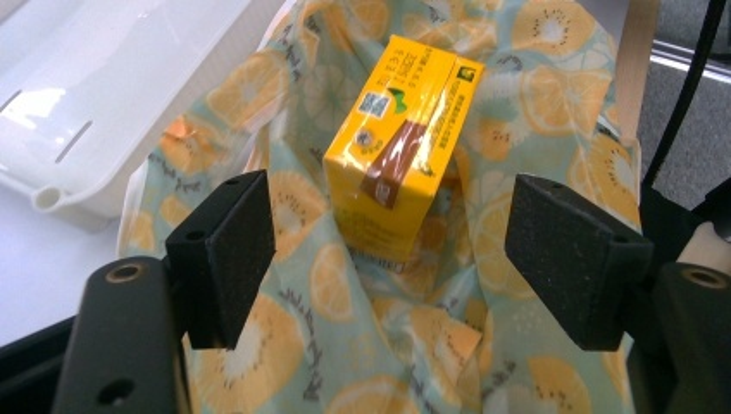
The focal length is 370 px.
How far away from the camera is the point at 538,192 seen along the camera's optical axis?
0.093 meters

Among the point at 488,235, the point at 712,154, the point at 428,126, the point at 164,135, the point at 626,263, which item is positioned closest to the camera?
the point at 626,263

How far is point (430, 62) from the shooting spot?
0.467 feet

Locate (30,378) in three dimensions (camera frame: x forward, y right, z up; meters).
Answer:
(0.061, -0.055, -0.028)

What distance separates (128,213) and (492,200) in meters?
0.171

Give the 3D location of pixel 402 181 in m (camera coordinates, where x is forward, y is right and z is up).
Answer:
(0.123, 0.013, 0.008)

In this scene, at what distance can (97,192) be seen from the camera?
19.8 centimetres

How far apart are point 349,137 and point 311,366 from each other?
0.284 ft

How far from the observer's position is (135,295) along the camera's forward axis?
0.065 metres

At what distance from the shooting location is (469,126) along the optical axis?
0.203m

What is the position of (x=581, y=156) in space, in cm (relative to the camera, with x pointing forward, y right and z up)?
(14.9, 8.8, 2.0)

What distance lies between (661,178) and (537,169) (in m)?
1.070

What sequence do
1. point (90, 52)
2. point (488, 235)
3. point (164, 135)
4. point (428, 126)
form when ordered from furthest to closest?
point (90, 52)
point (164, 135)
point (488, 235)
point (428, 126)

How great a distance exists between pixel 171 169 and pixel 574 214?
0.636 ft

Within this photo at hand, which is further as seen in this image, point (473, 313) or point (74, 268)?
point (74, 268)

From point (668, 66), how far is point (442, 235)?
1.350 metres

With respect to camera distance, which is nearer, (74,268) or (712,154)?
(74,268)

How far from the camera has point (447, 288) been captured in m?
0.186

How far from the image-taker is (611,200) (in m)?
0.157

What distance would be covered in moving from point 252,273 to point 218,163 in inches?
5.72

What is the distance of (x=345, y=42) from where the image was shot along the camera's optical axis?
0.205m

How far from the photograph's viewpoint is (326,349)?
0.138 meters

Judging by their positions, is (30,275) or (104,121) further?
(104,121)
